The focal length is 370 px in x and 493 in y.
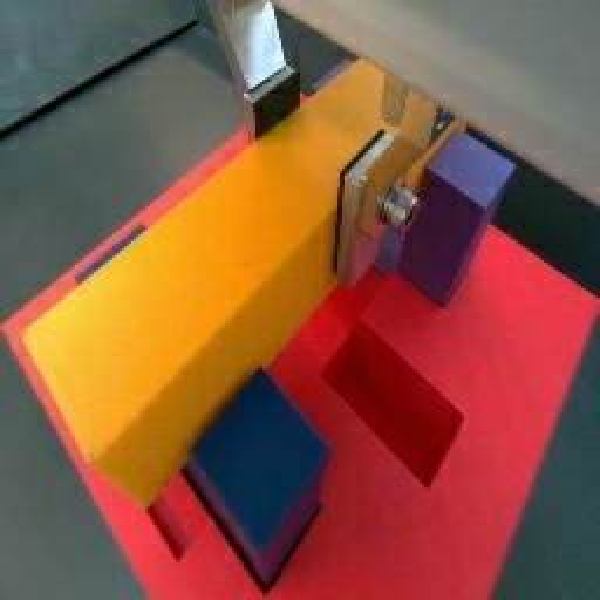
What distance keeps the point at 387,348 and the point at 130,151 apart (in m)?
0.275

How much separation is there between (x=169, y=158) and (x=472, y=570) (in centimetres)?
31.6

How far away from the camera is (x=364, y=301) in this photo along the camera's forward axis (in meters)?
0.212

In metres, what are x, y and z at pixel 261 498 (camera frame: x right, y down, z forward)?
(-0.009, 0.041, 0.100)

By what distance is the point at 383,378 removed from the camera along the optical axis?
204 mm

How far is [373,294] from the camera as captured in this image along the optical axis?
0.213m

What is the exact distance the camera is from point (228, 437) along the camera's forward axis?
108 millimetres

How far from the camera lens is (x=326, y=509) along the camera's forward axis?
0.151 metres

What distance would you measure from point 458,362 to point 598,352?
5.58 inches

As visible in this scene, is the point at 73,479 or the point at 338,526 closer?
the point at 338,526

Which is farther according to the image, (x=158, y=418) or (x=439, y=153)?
(x=439, y=153)

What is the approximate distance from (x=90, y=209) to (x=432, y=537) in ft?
0.988

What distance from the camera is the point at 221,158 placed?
25.0 cm

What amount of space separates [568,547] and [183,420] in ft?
0.705

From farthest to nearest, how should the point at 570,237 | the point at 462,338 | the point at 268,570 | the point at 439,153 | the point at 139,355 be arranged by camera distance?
1. the point at 570,237
2. the point at 462,338
3. the point at 439,153
4. the point at 268,570
5. the point at 139,355

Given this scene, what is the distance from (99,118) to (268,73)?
0.986ft

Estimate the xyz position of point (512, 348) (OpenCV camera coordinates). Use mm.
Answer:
(112, 19, 186)

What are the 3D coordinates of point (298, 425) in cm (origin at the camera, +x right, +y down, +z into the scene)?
(0.2, 2.8, 11.0)

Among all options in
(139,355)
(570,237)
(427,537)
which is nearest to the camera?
(139,355)

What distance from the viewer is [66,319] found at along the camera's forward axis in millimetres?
93

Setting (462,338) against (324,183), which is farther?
(462,338)

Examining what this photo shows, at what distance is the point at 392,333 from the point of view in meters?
0.189

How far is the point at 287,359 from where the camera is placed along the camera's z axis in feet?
0.635
